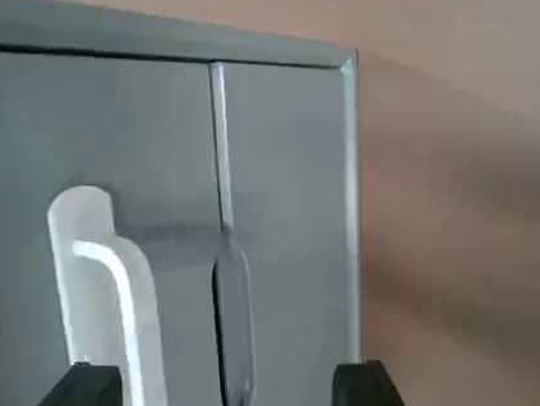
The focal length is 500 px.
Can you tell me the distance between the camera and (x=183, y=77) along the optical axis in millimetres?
244

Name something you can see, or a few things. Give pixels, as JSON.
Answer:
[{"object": "white handle", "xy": [124, 327]}]

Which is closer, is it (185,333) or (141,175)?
(141,175)

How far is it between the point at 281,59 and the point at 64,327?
20.0 centimetres

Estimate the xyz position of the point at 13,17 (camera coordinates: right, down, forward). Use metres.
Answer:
(-0.089, -0.064, 0.170)

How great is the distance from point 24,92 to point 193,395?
0.17 meters

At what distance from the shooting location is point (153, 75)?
0.23 metres

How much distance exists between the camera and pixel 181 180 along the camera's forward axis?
0.816ft

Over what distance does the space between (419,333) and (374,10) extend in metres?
0.26

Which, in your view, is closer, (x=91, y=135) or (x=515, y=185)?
(x=91, y=135)

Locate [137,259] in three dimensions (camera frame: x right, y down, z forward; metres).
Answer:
(-0.053, 0.023, 0.194)

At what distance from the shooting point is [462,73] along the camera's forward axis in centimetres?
34.8

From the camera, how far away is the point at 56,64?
19.0cm

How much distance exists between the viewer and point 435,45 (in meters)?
0.36

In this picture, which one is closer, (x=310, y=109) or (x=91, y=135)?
(x=91, y=135)

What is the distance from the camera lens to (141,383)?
192mm

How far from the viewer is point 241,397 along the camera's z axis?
30.0 cm

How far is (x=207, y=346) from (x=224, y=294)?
0.099 feet
